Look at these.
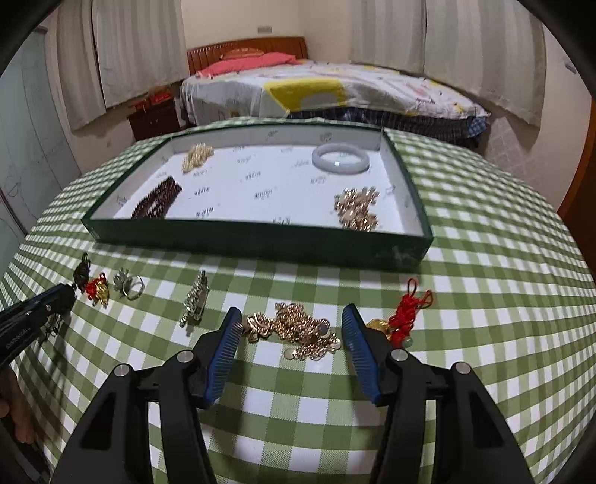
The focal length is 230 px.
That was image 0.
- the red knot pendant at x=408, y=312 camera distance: 0.116 meters.
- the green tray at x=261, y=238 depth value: 0.147 meters.
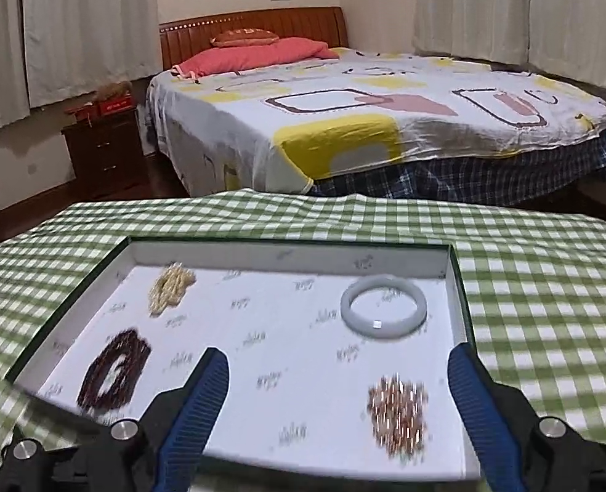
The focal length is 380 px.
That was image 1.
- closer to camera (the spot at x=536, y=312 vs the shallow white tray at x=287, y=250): The spot at x=536, y=312.
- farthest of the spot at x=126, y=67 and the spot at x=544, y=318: The spot at x=126, y=67.
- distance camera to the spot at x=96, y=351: 0.283 meters.
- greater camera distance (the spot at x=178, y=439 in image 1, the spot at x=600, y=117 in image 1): The spot at x=600, y=117 in image 1.
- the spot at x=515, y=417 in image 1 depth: 0.071 meters.
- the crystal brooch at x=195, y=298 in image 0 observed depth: 0.135 meters.
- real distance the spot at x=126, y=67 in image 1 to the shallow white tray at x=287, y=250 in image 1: 2.316 meters.
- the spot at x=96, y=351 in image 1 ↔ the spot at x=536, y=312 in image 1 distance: 0.379 meters.
